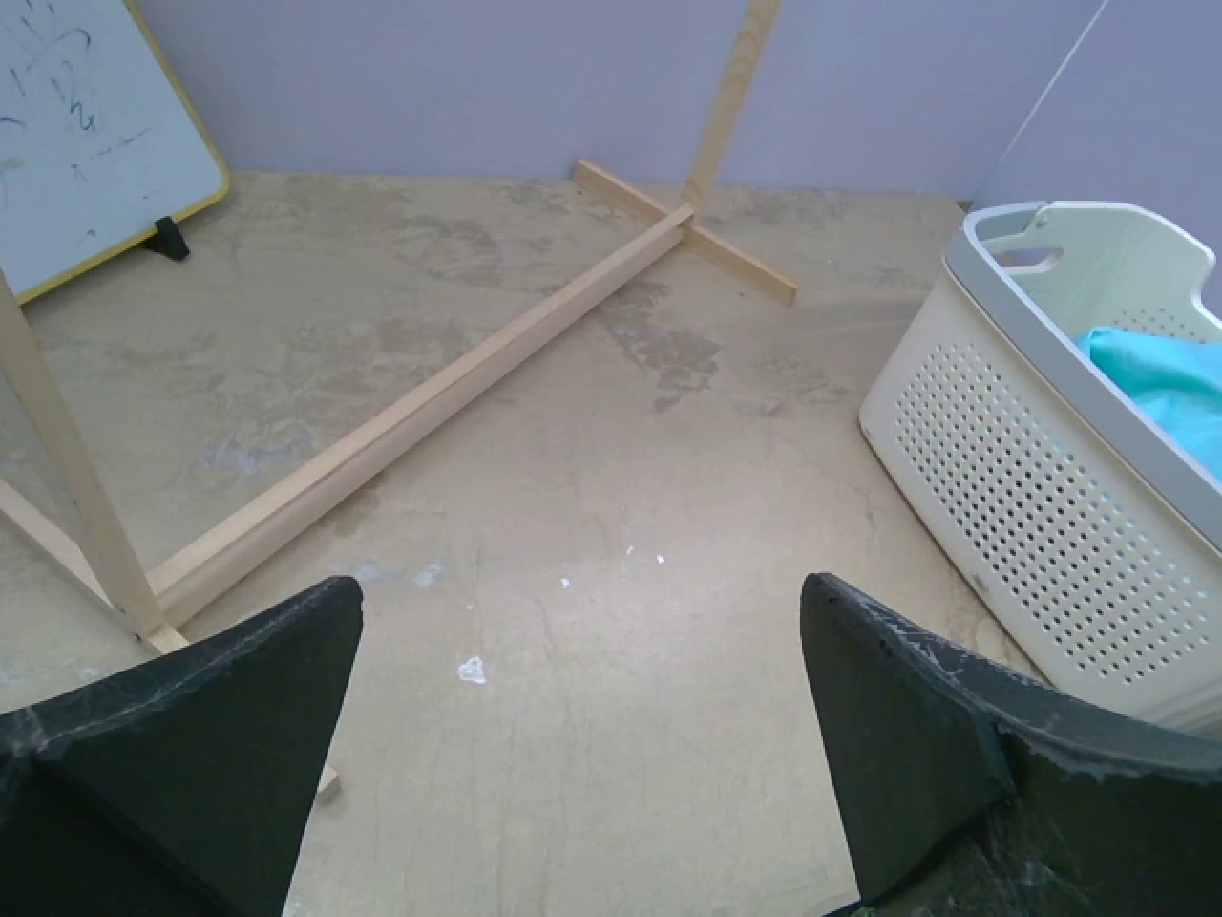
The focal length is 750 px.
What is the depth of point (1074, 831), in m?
0.062
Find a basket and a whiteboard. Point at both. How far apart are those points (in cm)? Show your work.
Basket: at (1075, 516), depth: about 46.7 cm
Whiteboard: at (107, 153), depth: about 54.1 cm
Offset across the image: about 71.6 cm
Depth offset = 54.1 - 46.7 = 7.4 cm
Total distance = sqrt(offset across the image^2 + depth offset^2) = sqrt(71.6^2 + 7.4^2) = 72.0 cm
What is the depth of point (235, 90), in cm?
63.0
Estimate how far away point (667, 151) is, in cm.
81.6
